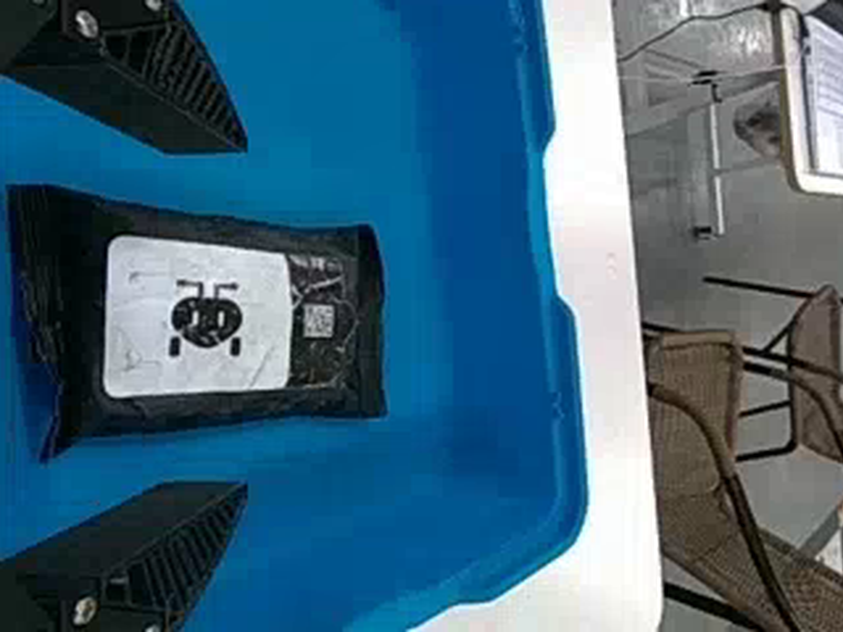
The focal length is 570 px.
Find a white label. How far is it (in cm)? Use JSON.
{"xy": [198, 338], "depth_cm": 20.5}
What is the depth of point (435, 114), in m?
0.314
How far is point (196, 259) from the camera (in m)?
0.206
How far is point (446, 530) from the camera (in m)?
0.270
